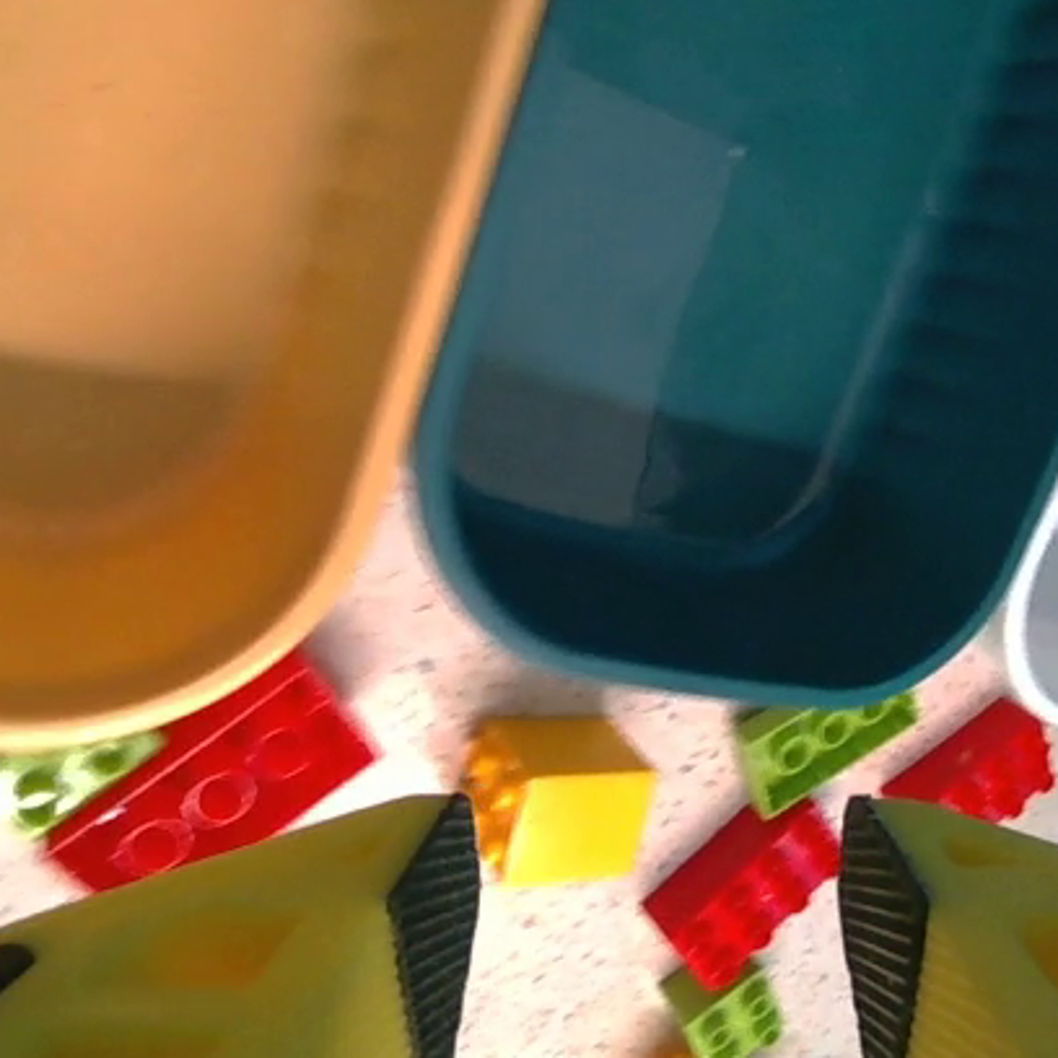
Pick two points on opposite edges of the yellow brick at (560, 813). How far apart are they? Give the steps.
Physical size: about 4.3 cm
Edges: (560, 717), (560, 885)
Size in the image = 885 - 717 = 168 px
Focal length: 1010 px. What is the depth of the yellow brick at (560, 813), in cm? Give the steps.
Distance from the camera = focal length * physical size / size in the image = 1010 * 4.3 / 168 = 25.9 cm
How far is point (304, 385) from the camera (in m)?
0.203
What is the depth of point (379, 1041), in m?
0.063
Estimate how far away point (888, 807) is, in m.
0.084
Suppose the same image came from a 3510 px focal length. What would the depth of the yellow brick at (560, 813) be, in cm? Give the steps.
Distance from the camera = focal length * physical size / size in the image = 3510 * 4.3 / 168 = 89.8 cm
